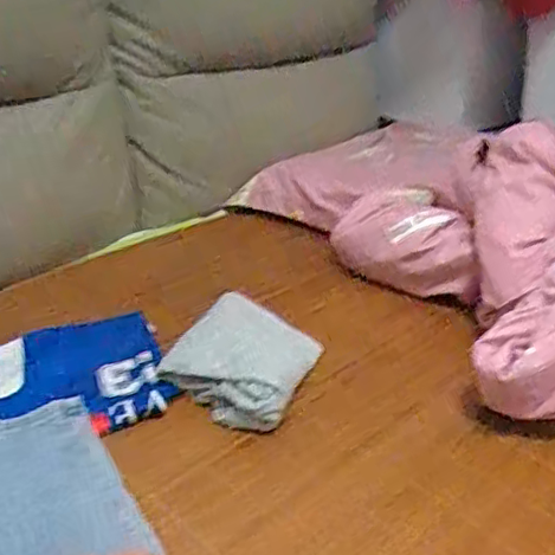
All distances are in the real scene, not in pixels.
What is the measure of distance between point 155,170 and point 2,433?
25.94 inches

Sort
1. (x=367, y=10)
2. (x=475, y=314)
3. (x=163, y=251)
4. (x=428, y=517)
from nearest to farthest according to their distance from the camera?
(x=428, y=517) < (x=475, y=314) < (x=163, y=251) < (x=367, y=10)

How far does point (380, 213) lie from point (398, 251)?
78 mm

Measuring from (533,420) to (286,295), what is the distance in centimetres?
47.0

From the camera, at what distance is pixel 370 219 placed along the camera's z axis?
1158 mm

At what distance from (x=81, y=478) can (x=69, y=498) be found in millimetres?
25

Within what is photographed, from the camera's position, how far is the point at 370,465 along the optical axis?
2.561 ft

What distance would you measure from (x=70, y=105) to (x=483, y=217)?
0.735 m

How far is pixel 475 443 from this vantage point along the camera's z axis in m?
0.824

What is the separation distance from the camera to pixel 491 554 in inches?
26.35

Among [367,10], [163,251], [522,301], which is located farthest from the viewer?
[367,10]

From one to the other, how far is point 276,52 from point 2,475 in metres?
1.374

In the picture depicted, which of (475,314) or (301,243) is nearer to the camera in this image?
(475,314)

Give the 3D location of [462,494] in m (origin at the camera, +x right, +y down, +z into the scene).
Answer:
(0.201, 0.236, 0.742)

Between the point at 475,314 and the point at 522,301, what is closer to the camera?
the point at 522,301

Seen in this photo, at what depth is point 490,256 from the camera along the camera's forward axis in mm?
1030

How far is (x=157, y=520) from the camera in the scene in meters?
0.725

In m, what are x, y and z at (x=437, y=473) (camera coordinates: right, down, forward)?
(0.179, 0.220, 0.765)

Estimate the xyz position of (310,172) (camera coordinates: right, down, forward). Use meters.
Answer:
(0.075, -0.234, 1.522)

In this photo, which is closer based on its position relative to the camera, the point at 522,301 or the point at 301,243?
the point at 522,301

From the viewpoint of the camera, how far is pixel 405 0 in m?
1.723

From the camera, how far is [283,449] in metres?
0.807

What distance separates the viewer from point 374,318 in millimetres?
1072
